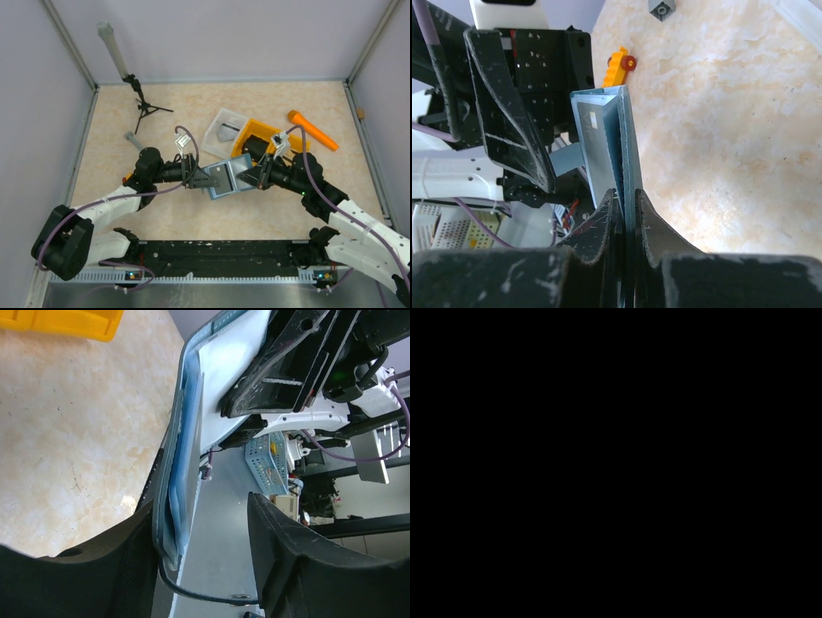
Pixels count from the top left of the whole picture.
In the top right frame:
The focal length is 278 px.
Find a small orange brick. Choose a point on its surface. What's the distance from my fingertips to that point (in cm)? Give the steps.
Where the fingertips would meet: at (628, 194), depth ≈ 14.9 cm
Small orange brick: at (618, 64), depth ≈ 50.3 cm
Forward = object depth - fingertip depth = 50.3 - 14.9 = 35.4 cm
Right of the fingertips ≈ -2.7 cm
Down from the fingertips ≈ -18.6 cm
Straight-line distance = sqrt(forward^2 + right^2 + down^2) = sqrt(35.4^2 + (-2.7)^2 + (-18.6)^2) = 40.1 cm
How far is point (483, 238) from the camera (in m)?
0.854
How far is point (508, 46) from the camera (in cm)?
21.0
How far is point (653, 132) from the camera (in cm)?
43.6
